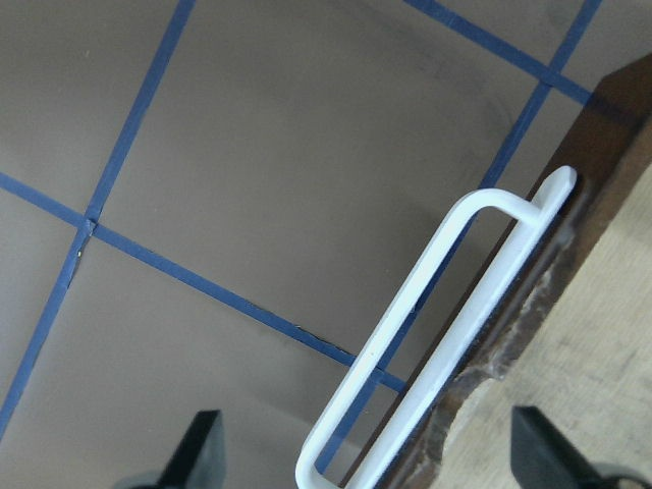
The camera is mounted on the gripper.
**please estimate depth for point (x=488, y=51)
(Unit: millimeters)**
Roughly 319 mm

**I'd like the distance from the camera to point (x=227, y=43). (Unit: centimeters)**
Roughly 31.8 cm

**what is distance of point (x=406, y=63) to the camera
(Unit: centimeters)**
Roughly 32.1 cm

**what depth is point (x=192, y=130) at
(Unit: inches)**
Roughly 12.9 in

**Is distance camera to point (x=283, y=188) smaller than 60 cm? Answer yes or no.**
Yes

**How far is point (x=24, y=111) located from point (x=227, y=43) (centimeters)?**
Roughly 14.9 cm

